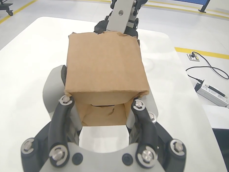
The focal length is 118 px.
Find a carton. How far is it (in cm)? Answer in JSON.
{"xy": [103, 65], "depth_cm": 10.4}
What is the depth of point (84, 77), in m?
0.10
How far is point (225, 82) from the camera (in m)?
1.16
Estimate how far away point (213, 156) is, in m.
0.21
